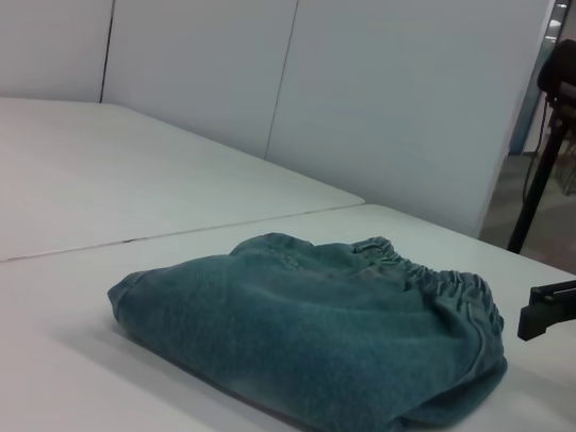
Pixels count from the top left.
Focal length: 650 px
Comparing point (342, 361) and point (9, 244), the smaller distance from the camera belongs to point (342, 361).
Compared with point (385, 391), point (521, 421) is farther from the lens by 7.9 centimetres.
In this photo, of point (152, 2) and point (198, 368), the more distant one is point (152, 2).
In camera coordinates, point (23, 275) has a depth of 48.8 centimetres.
